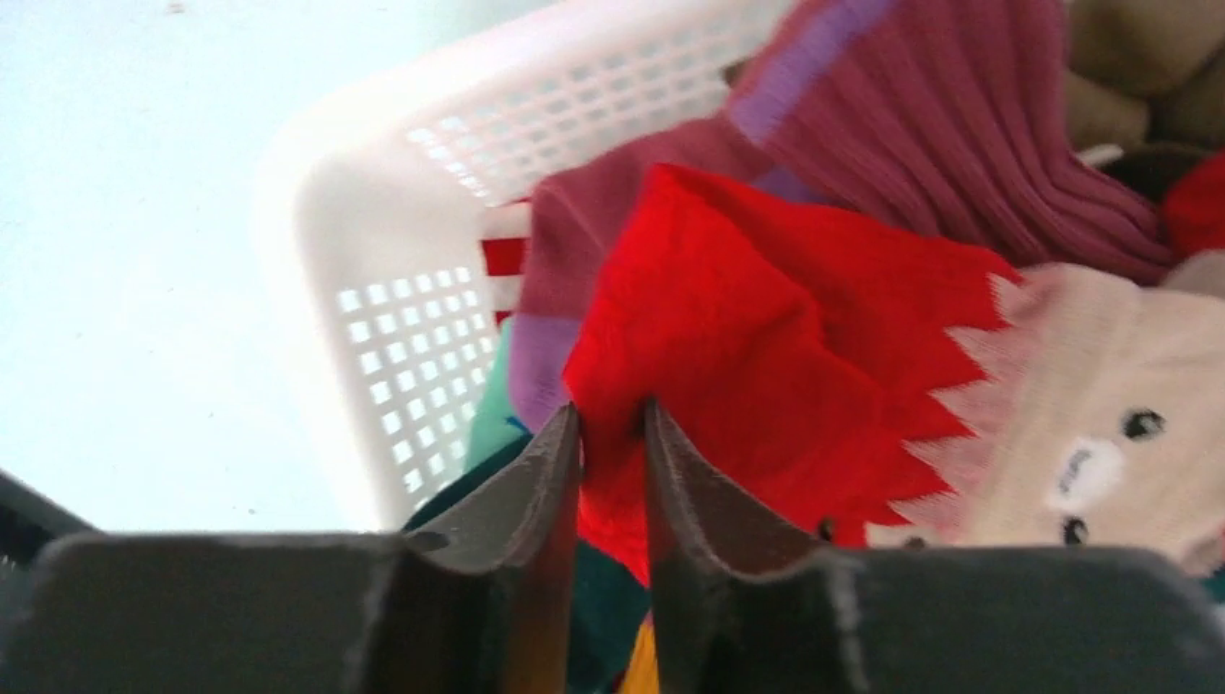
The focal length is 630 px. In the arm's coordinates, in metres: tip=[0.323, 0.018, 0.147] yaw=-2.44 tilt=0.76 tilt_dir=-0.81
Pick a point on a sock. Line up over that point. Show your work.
Sock: pixel (894, 97)
Where the gripper would land: (611, 417)
Offset right in the picture ≈ 0.066 m
Offset up in the picture ≈ 0.075 m
Picture right, in the arm's axes = (cos(yaw), sin(yaw)) = (cos(-2.44), sin(-2.44)) = (-0.764, -0.645)
Picture up, in the arm's axes = (-sin(yaw), cos(yaw)) = (0.645, -0.764)
Move = offset right * picture right + offset up * picture up = 0.066 * (-0.764, -0.645) + 0.075 * (0.645, -0.764) = (-0.002, -0.100) m
New position = tip + move = (0.323, 0.018) + (-0.002, -0.100) = (0.321, -0.082) m
Length of the move = sqrt((-0.002)^2 + (-0.100)^2) = 0.100 m
Lined up already (within 0.02 m)? 0.100 >= 0.02, so no
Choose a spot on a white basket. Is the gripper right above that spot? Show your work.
White basket: pixel (426, 143)
Where the gripper would land: (611, 417)
Offset right in the picture ≈ -0.060 m
Offset up in the picture ≈ 0.073 m
Picture right, in the arm's axes = (cos(yaw), sin(yaw)) = (cos(-2.44), sin(-2.44)) = (-0.764, -0.645)
Picture up, in the arm's axes = (-sin(yaw), cos(yaw)) = (0.645, -0.764)
Move = offset right * picture right + offset up * picture up = -0.060 * (-0.764, -0.645) + 0.073 * (0.645, -0.764) = (0.093, -0.017) m
New position = tip + move = (0.323, 0.018) + (0.093, -0.017) = (0.416, 0.001) m
Length of the move = sqrt(0.093^2 + (-0.017)^2) = 0.095 m
Lined up (within 0.02 m)? 0.095 >= 0.02, so no
